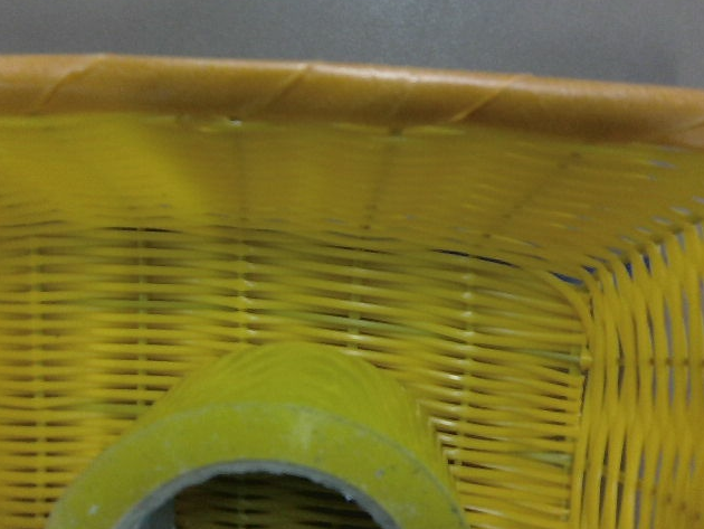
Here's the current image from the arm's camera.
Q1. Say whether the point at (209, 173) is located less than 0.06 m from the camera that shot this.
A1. No

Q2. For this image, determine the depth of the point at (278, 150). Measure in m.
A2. Roughly 0.12 m from the viewpoint.

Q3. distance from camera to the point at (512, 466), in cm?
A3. 17 cm.

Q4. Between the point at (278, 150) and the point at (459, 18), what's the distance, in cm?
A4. Close to 9 cm.

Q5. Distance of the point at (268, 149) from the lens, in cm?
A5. About 12 cm from the camera.

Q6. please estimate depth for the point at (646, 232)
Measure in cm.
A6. Estimated at 14 cm.

